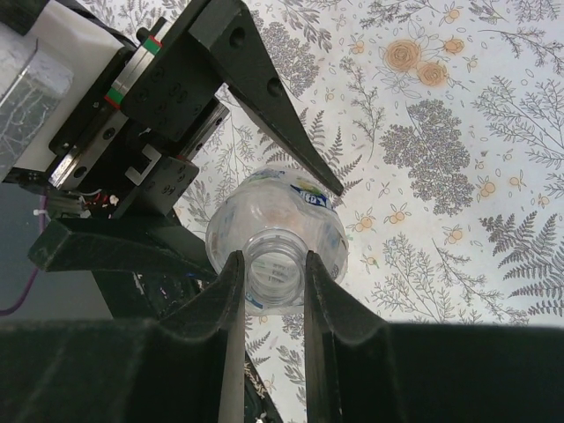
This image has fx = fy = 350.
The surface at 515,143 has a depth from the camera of 36cm.
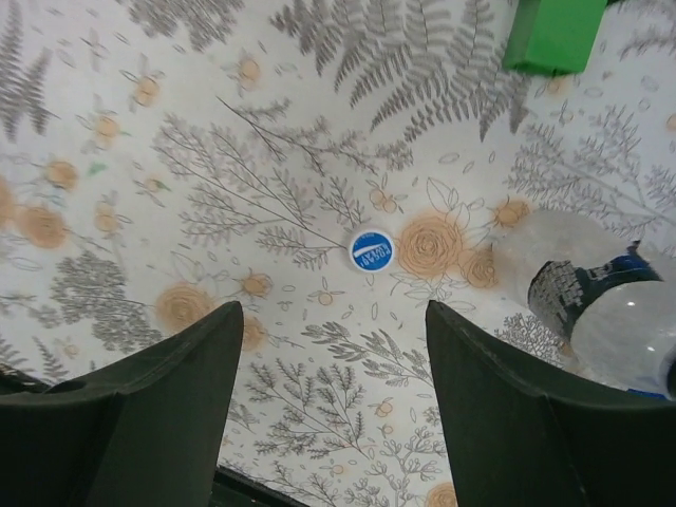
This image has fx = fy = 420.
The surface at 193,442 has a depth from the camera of 10cm.
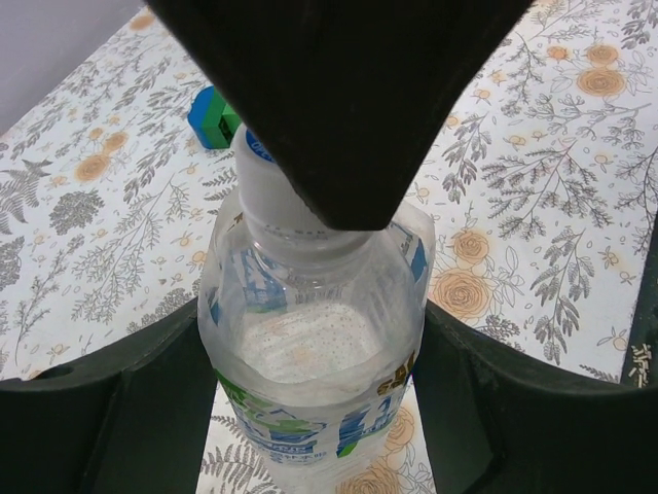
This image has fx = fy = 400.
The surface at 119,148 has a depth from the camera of 46cm.
